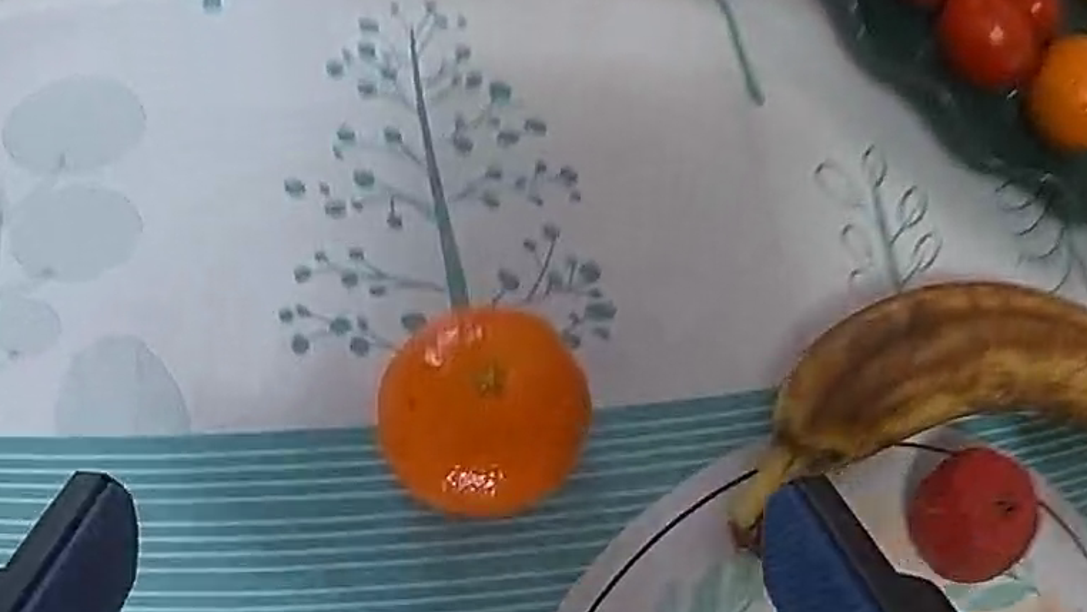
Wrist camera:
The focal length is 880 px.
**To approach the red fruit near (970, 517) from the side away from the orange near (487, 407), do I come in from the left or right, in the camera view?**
right

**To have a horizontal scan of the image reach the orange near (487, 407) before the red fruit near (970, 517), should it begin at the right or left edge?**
left

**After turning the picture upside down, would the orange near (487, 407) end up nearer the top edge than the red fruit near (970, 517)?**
no

